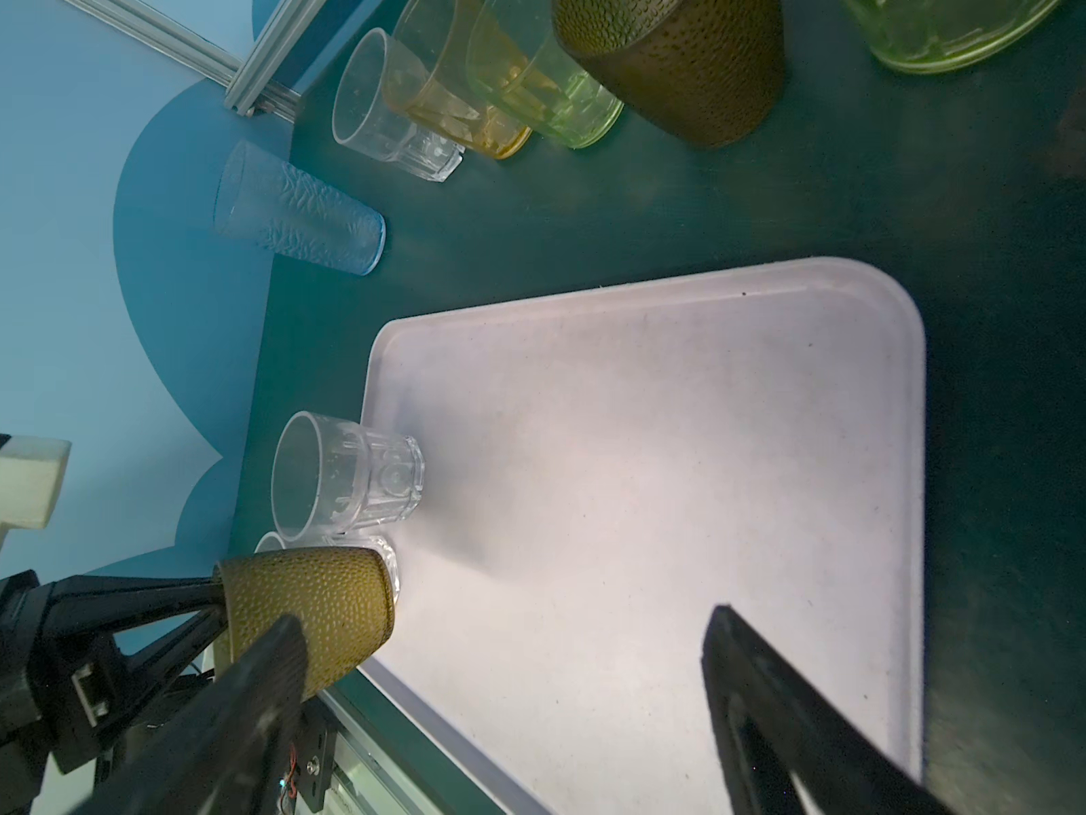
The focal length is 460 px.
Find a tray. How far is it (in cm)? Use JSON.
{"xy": [673, 437], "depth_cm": 22.5}
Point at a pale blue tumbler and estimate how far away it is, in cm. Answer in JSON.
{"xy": [275, 208], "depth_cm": 39.4}
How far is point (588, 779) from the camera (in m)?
0.23
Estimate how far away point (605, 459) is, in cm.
25.0
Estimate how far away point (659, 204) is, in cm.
25.3
